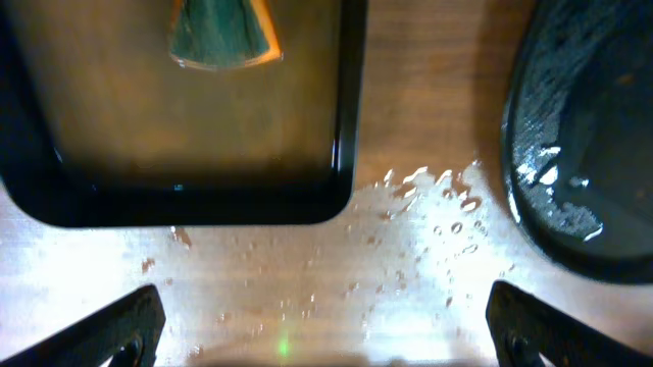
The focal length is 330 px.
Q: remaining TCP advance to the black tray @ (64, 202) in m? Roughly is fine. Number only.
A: 0.10
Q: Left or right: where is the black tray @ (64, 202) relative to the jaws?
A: left
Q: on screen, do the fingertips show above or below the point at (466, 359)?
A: above
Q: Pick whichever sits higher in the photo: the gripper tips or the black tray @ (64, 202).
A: the black tray @ (64, 202)
